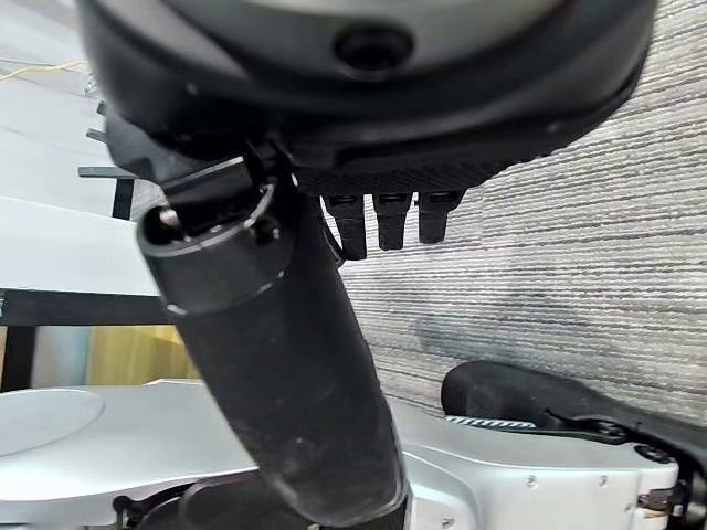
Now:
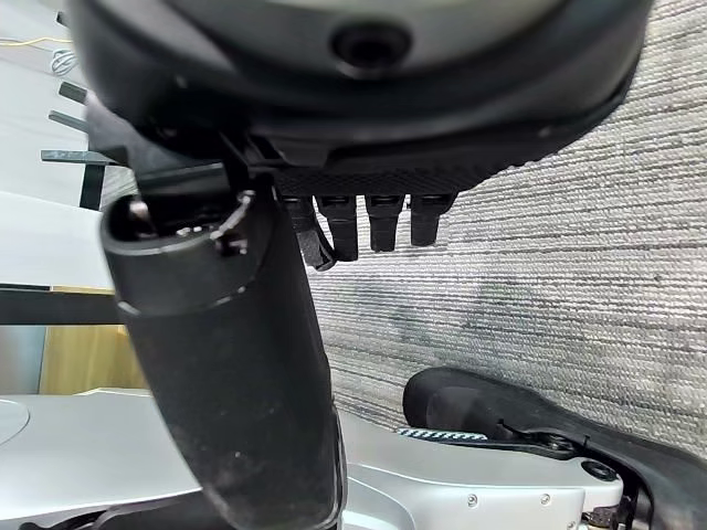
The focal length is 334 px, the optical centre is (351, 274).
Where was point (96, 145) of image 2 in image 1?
moved
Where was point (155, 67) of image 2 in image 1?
on the gripper
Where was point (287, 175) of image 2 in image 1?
on the gripper
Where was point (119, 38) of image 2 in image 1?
on the gripper
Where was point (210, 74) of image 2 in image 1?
on the gripper
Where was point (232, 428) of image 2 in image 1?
moved
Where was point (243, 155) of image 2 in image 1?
on the gripper
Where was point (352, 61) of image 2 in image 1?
on the gripper
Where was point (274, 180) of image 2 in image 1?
on the gripper
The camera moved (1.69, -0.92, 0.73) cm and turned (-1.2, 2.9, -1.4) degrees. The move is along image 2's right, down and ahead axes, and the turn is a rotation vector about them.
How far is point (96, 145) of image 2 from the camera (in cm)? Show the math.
In image 1: it moved, so can't triangulate
Estimated depth ~ 5.6 cm
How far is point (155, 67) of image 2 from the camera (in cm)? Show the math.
In image 1: it moves with the camera, so can't triangulate
Estimated depth ~ 4.4 cm
